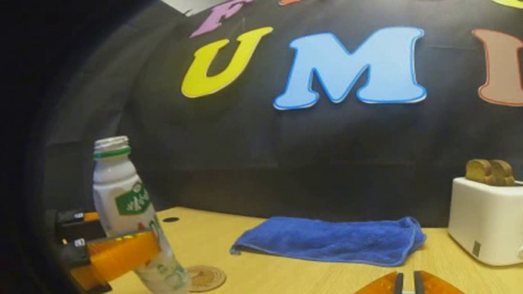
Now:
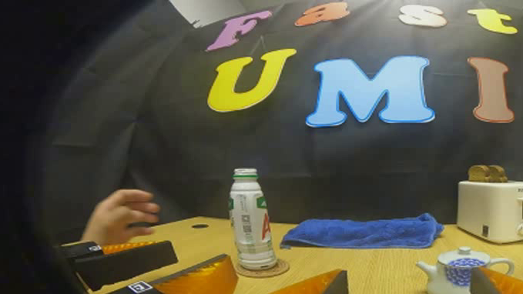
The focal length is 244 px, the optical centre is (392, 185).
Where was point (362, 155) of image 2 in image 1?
[335, 142]
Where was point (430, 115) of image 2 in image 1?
[420, 94]
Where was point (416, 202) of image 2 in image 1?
[401, 201]
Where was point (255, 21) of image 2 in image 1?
[240, 5]
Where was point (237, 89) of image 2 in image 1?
[209, 72]
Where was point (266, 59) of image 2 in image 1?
[241, 40]
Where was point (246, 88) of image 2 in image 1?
[217, 70]
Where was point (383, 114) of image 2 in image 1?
[362, 92]
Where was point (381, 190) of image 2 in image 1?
[358, 186]
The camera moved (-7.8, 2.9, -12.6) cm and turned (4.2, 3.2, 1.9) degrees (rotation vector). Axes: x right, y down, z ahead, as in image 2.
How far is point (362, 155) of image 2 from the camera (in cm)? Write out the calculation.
In image 1: (335, 142)
Lens distortion: too large to triangulate
Depth by eye ≈ 65.6 cm
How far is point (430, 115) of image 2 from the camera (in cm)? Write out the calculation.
In image 1: (420, 94)
Lens distortion: too large to triangulate
Depth by eye ≈ 66.4 cm
